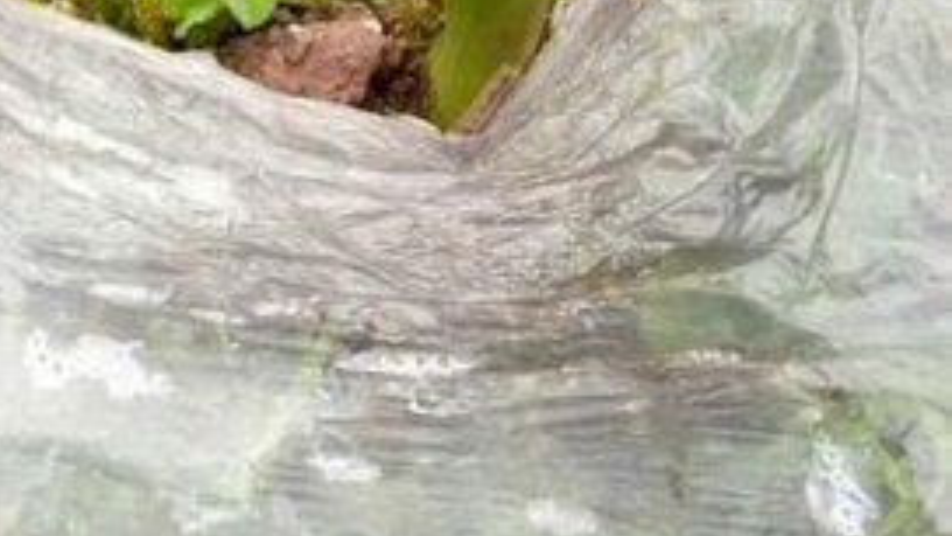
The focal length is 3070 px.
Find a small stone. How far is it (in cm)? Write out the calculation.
Position in the image: (316, 57)
Edges: (229, 64), (383, 54)
Size in pixels = √((383 - 229)² + (64 - 54)²) = 154 px
Real size ≈ 2.5 cm
Depth = focal length · real size / size in pixels = 3070 · 2.5 / 154 = 49.8 cm
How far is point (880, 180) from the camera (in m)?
0.472
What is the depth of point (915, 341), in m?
0.461
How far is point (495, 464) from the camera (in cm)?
45.2
